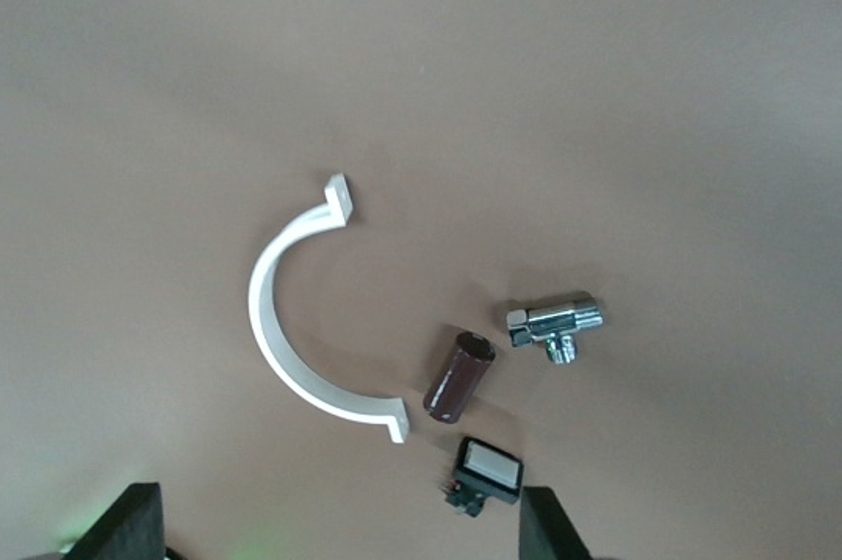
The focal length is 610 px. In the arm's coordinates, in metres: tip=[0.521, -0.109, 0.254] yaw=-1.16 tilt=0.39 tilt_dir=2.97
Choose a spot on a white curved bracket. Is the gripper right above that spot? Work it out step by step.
White curved bracket: at (331, 216)
Spot straight below the gripper: (449, 229)
Offset right in the image ≈ -0.073 m
Offset up in the image ≈ 0.012 m
Image right, in the arm's axes = (cos(yaw), sin(yaw)) = (cos(-1.16), sin(-1.16)) = (0.399, -0.917)
Image up, in the arm's axes = (-sin(yaw), cos(yaw)) = (0.917, 0.399)
Move = offset right · image right + offset up · image up = -0.073 · (0.399, -0.917) + 0.012 · (0.917, 0.399) = (-0.018, 0.072) m
New position = tip + move = (0.521, -0.109) + (-0.018, 0.072) = (0.503, -0.037) m
Distance to move = √((-0.018)² + 0.072²) = 0.074 m
Lined up (within 0.02 m)? 0.074 ≥ 0.02, so no
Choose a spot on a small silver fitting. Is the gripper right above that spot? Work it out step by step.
Small silver fitting: at (553, 326)
Spot straight below the gripper: (449, 229)
Offset right in the image ≈ 0.069 m
Offset up in the image ≈ -0.055 m
Image right, in the arm's axes = (cos(yaw), sin(yaw)) = (cos(-1.16), sin(-1.16)) = (0.399, -0.917)
Image up, in the arm's axes = (-sin(yaw), cos(yaw)) = (0.917, 0.399)
Move = offset right · image right + offset up · image up = 0.069 · (0.399, -0.917) + (-0.055) · (0.917, 0.399) = (-0.023, -0.085) m
New position = tip + move = (0.521, -0.109) + (-0.023, -0.085) = (0.498, -0.194) m
Distance to move = √((-0.023)² + (-0.085)²) = 0.088 m
Lined up (within 0.02 m)? 0.088 ≥ 0.02, so no
